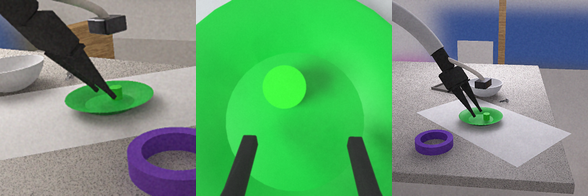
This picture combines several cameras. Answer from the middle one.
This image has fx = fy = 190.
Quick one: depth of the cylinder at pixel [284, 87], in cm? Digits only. 9.5
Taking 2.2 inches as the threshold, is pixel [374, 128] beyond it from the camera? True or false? True
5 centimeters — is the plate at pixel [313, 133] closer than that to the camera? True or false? False
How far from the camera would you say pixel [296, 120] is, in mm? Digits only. 116
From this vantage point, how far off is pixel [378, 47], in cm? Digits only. 10.6
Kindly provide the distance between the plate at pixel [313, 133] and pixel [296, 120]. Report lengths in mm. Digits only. 13
